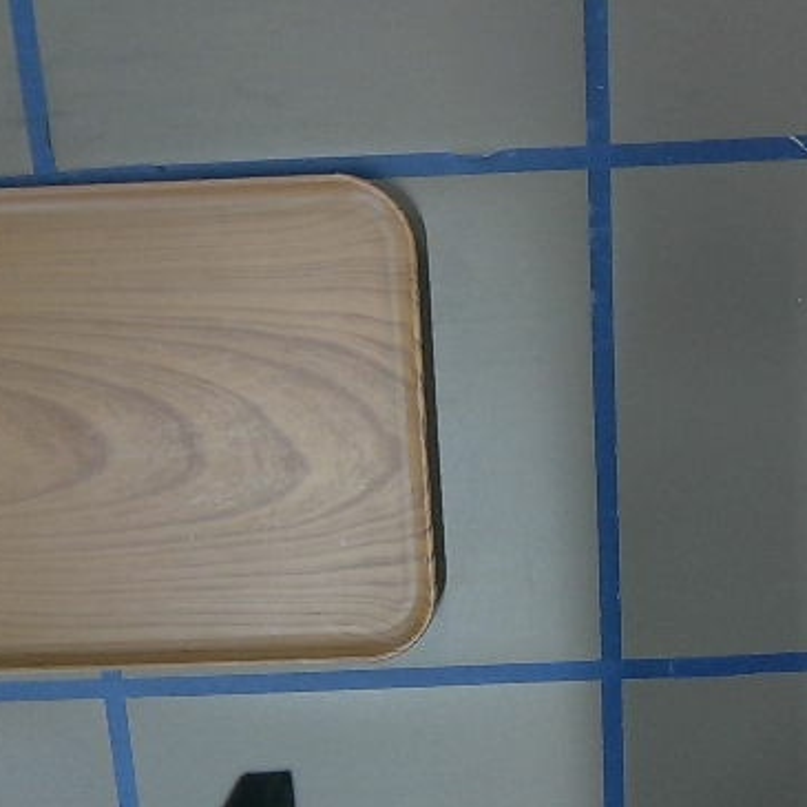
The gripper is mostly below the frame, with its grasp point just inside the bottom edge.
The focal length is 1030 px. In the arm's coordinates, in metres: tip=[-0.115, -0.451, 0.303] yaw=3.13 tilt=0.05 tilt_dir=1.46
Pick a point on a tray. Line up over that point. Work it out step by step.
Tray: pixel (120, 416)
Where the gripper would land: (555, 441)
Error right in the picture: about -0.200 m
Error up in the picture: about 0.016 m
Picture right, in the arm's axes = (cos(yaw), sin(yaw)) = (cos(3.13), sin(3.13)) = (-1.000, 0.012)
Picture up, in the arm's axes = (-sin(yaw), cos(yaw)) = (-0.012, -1.000)
Move = error right * picture right + error up * picture up = -0.200 * (-1.000, 0.012) + 0.016 * (-0.012, -1.000) = (0.200, -0.018) m
Target = tip + move = (-0.115, -0.451) + (0.200, -0.018) = (0.085, -0.469) m
Distance to move = sqrt(0.200^2 + (-0.018)^2) = 0.201 m
Already lined up (within 0.02 m)? 0.201 >= 0.02, so no
